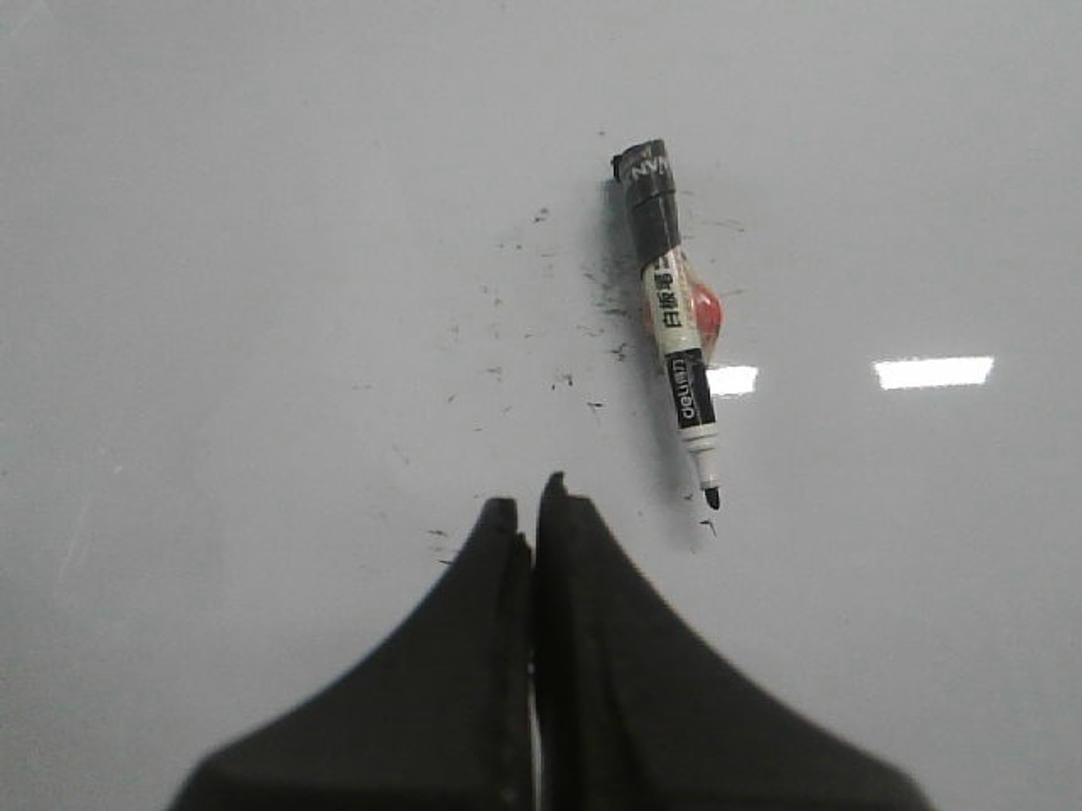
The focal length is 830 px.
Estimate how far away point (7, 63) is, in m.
0.373
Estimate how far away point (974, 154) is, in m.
0.320
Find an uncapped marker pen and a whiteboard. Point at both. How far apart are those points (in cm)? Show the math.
Uncapped marker pen: pixel (673, 326), depth ~ 30.0 cm
Whiteboard: pixel (220, 252), depth ~ 35.0 cm
Offset in the image plane ~ 18.6 cm
Depth offset = 35.0 - 30.0 = 5.0 cm
Total distance = sqrt(offset in the image plane**2 + depth offset**2) = sqrt(18.6**2 + 5.0**2) = 19.3 cm
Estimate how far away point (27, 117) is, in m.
0.369
